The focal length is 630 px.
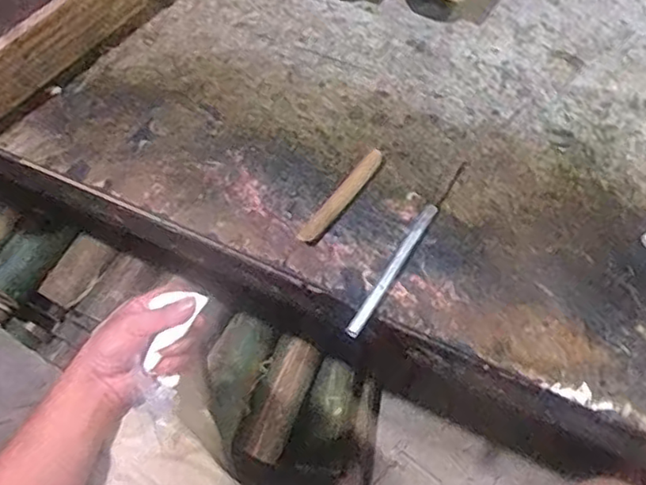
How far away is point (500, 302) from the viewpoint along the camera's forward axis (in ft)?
2.106

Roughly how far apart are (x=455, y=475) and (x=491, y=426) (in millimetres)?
104

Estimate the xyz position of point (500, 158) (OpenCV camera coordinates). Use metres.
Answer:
(0.202, -0.096, 0.724)

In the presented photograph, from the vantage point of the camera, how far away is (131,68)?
0.791 m

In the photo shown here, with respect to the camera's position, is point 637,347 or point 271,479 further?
point 271,479

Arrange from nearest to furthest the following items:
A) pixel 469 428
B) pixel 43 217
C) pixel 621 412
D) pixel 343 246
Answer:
pixel 621 412
pixel 343 246
pixel 43 217
pixel 469 428

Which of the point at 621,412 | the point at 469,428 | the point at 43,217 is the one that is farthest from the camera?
the point at 469,428

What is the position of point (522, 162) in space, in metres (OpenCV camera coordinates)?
(0.227, -0.092, 0.725)

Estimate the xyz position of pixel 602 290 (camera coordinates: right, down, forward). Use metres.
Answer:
(0.283, 0.048, 0.645)

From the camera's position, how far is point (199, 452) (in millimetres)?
610

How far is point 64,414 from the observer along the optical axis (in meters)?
0.545

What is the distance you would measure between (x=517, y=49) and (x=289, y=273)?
414 mm

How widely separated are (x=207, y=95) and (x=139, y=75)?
0.093 metres

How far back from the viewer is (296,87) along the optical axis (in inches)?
30.75

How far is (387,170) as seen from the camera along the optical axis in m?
0.712

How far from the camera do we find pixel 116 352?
0.566m

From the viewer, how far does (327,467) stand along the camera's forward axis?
3.266 feet

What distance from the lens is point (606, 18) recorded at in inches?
32.00

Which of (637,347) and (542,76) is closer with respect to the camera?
(637,347)

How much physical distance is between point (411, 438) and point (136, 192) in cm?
66.3

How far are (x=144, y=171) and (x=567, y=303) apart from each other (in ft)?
1.564

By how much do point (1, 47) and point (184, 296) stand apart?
34.2 cm

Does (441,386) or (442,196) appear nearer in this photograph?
(442,196)
